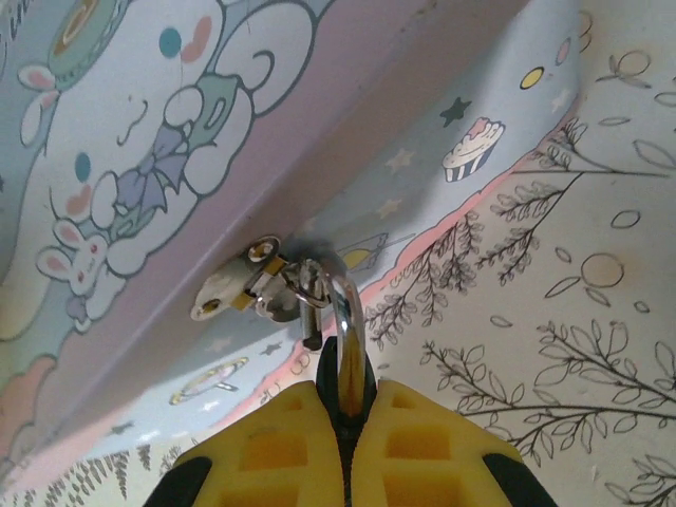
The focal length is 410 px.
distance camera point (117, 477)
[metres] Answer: Around 0.179 m
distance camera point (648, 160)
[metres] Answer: Around 0.101 m
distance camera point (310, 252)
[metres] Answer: Around 0.088 m
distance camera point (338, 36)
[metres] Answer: Around 0.061 m
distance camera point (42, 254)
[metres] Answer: Around 0.098 m
